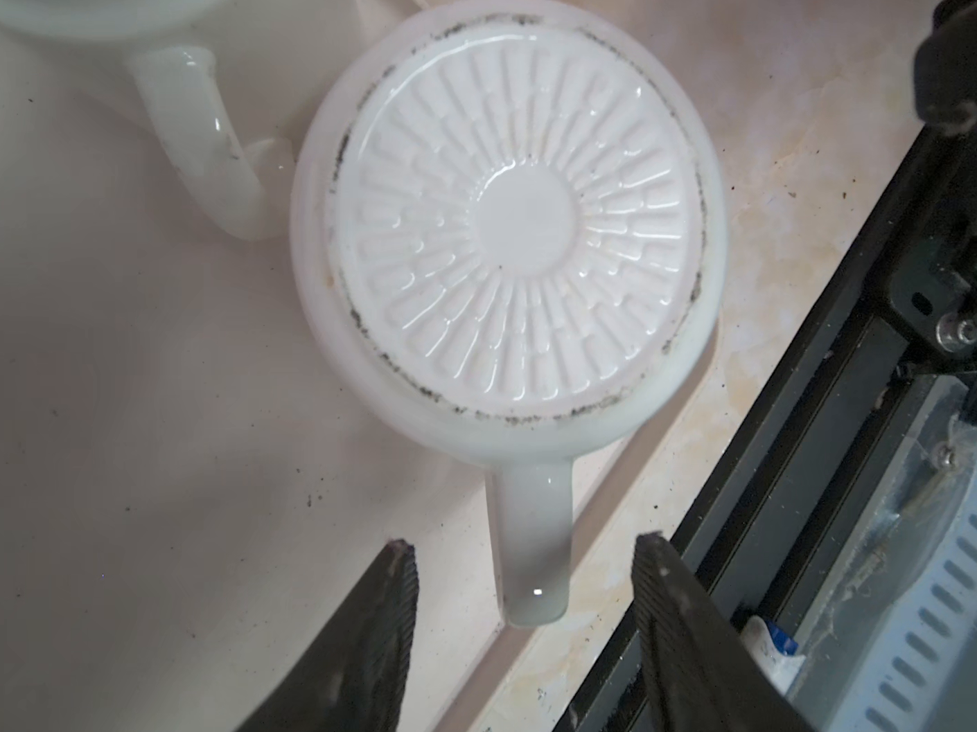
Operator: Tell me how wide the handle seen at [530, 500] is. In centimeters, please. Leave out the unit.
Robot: 1.7
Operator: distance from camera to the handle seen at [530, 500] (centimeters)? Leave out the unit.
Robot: 9.5
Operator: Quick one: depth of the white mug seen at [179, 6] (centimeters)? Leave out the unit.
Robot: 9.2
